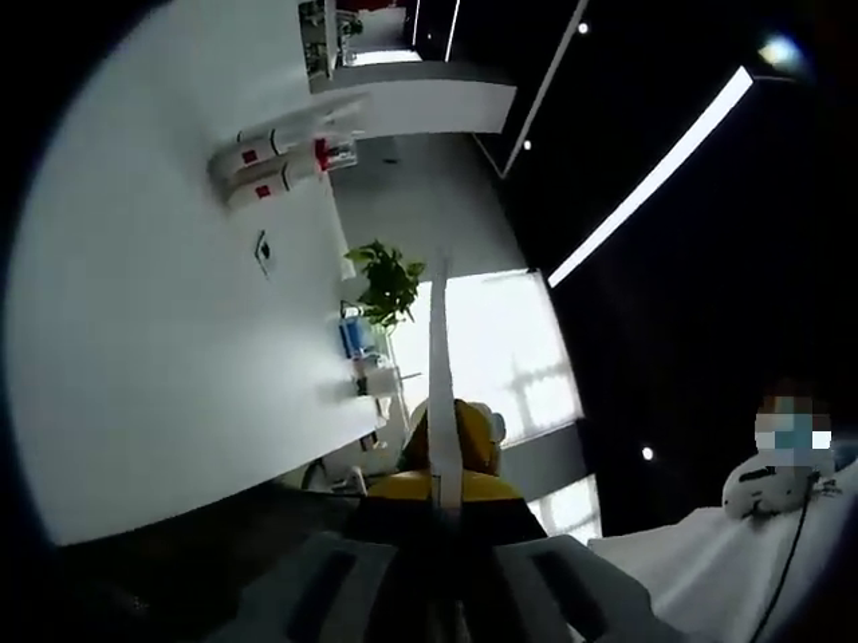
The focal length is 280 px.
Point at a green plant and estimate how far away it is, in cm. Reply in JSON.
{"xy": [389, 298], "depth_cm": 118.5}
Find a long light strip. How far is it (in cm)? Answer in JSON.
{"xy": [645, 193], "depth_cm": 127.4}
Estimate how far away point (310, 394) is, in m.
0.47
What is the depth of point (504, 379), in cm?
273.2
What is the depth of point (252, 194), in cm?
23.4
